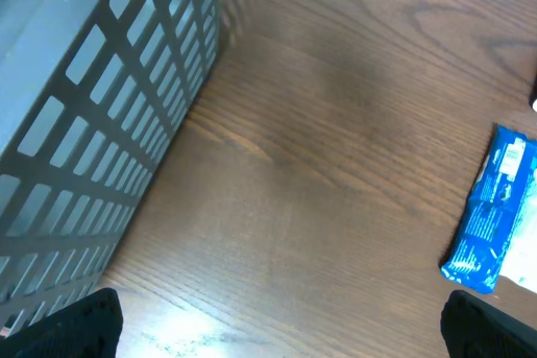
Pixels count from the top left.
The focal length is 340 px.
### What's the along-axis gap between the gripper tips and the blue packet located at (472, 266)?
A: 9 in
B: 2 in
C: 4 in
A

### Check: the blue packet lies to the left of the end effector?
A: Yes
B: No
B

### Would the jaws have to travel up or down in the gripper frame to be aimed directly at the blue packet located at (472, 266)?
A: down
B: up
A

